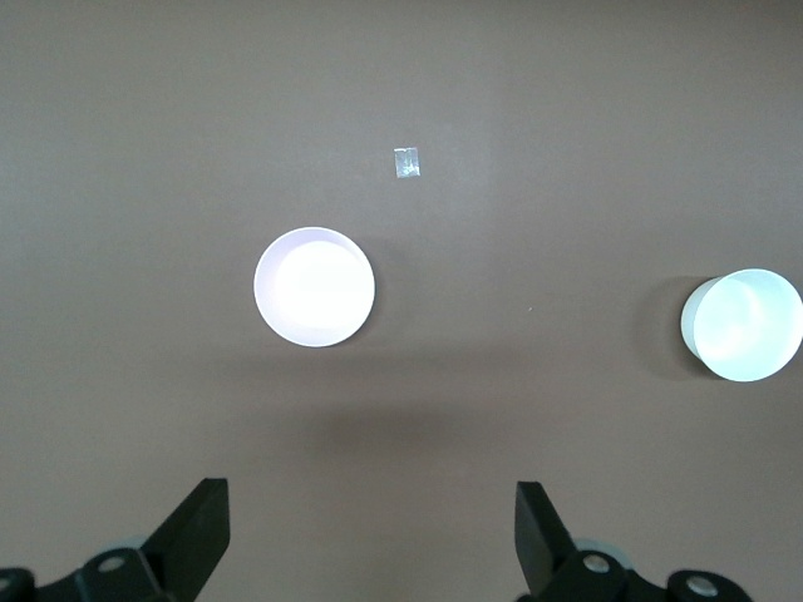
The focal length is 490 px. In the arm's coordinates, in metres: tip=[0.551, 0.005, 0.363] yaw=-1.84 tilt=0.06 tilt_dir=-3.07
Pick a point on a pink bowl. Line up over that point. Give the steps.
Pink bowl: at (314, 287)
Spot straight below the gripper: (389, 315)
Offset right in the picture ≈ -0.081 m
Offset up in the picture ≈ 0.033 m
Picture right, in the arm's axes = (cos(yaw), sin(yaw)) = (cos(-1.84), sin(-1.84)) = (-0.266, -0.964)
Picture up, in the arm's axes = (-sin(yaw), cos(yaw)) = (0.964, -0.266)
Move = offset right × picture right + offset up × picture up = -0.081 × (-0.266, -0.964) + 0.033 × (0.964, -0.266) = (0.053, 0.069) m
Goal = tip + move = (0.551, 0.005) + (0.053, 0.069) = (0.604, 0.074) m
Length of the move = √(0.053² + 0.069²) = 0.087 m
Already lined up (within 0.02 m)? 0.087 ≥ 0.02, so no
